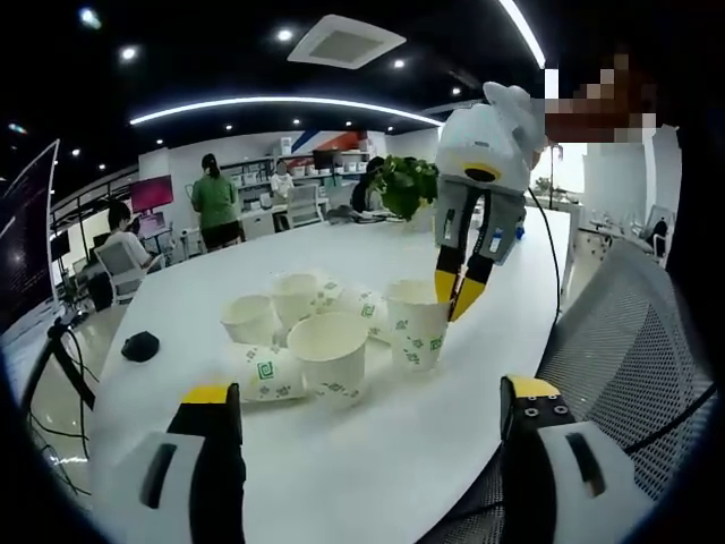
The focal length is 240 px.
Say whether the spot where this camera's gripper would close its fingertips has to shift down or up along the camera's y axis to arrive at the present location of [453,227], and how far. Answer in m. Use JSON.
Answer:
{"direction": "up", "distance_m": 0.090}

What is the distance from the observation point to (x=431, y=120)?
5.234 metres

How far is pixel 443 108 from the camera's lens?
4.542 m

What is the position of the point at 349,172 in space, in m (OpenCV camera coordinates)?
(-0.457, -2.409, 5.517)

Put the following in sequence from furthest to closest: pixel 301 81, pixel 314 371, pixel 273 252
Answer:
1. pixel 301 81
2. pixel 273 252
3. pixel 314 371

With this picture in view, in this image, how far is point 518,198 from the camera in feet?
0.560

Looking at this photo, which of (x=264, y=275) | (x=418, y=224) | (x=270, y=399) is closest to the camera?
(x=270, y=399)

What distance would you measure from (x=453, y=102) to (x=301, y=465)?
20.426 feet

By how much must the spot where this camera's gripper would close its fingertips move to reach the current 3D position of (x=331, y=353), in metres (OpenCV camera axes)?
(-0.032, 0.026, 0.090)

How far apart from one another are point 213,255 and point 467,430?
1.091 meters

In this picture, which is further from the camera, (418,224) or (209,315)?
(418,224)

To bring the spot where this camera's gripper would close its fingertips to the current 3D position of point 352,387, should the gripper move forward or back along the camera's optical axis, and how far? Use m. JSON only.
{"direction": "forward", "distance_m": 0.082}

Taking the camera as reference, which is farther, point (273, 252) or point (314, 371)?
point (273, 252)

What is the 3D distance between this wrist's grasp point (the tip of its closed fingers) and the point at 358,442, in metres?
0.121

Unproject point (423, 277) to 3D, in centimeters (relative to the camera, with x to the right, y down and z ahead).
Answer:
(12.1, 1.3, 51.6)

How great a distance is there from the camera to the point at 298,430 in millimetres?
192

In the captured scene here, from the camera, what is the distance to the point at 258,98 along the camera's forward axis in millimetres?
2926

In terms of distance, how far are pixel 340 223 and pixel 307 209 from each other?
80.16 inches

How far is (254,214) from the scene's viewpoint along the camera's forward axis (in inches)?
105.35

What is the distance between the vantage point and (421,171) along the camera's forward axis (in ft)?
2.698

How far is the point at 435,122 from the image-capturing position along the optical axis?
17.485 ft

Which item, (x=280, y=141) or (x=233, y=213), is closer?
(x=233, y=213)

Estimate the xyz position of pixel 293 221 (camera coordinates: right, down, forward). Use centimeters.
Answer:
(-96.7, -64.5, 297.3)

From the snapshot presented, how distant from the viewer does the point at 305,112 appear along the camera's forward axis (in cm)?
439.4

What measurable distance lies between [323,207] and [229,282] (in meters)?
2.917

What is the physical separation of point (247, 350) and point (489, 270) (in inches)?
9.79

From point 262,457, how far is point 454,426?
185 mm
